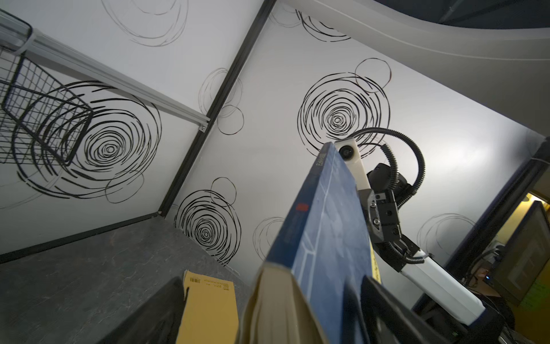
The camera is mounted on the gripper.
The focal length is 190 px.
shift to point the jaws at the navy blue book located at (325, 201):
3.1 cm right, 2.4 cm up
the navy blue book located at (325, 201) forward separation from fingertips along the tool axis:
3.2 cm
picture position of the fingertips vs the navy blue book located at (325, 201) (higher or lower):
lower
